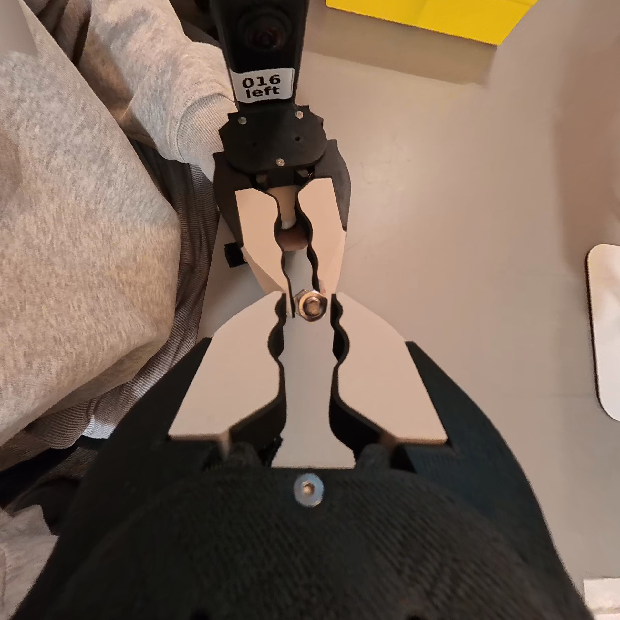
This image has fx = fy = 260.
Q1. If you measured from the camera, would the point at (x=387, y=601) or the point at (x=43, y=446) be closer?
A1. That would be the point at (x=387, y=601).

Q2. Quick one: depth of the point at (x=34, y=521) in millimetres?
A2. About 194 mm.

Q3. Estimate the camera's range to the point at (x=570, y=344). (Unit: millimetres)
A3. 331 mm or so.

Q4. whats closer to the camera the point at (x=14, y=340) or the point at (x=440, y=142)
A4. The point at (x=14, y=340) is in front.

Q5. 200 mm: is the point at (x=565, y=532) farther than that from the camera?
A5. Yep

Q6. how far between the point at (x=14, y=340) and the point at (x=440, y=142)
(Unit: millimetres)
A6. I get 477 mm.

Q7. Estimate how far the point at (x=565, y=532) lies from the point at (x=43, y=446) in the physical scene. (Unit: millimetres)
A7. They're about 617 mm apart.

